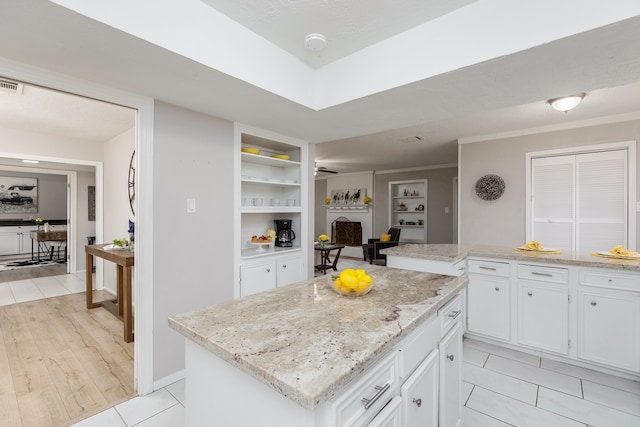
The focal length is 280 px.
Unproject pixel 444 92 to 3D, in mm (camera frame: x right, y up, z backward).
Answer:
(888, 863, -2020)

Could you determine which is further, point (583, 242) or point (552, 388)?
point (583, 242)

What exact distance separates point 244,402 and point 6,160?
7.57 metres

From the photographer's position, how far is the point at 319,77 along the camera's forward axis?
7.67 feet

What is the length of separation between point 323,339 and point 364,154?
5.20 metres

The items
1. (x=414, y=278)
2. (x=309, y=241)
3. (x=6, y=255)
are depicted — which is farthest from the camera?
(x=6, y=255)

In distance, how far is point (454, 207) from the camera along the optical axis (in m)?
6.99

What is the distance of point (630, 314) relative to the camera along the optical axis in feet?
7.25

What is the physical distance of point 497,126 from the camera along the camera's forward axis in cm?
381

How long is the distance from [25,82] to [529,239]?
5.34 m

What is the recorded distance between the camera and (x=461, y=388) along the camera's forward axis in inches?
65.3

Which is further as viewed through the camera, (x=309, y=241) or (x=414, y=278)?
(x=309, y=241)

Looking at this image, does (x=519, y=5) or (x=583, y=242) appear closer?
(x=519, y=5)

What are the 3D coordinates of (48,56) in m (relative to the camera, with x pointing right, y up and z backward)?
(-1.48, 0.85, -1.54)

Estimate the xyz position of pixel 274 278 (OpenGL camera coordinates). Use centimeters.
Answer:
(-50, -71, -311)

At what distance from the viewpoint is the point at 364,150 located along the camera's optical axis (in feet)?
17.7

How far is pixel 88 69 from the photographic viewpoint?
1685 mm

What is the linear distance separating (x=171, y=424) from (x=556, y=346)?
123 inches

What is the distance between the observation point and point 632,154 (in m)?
3.33

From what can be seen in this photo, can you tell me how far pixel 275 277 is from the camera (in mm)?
3123

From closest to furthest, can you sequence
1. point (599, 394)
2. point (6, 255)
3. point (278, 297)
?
point (278, 297), point (599, 394), point (6, 255)

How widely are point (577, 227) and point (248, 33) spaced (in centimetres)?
444

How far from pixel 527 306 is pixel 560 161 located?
2.33 m
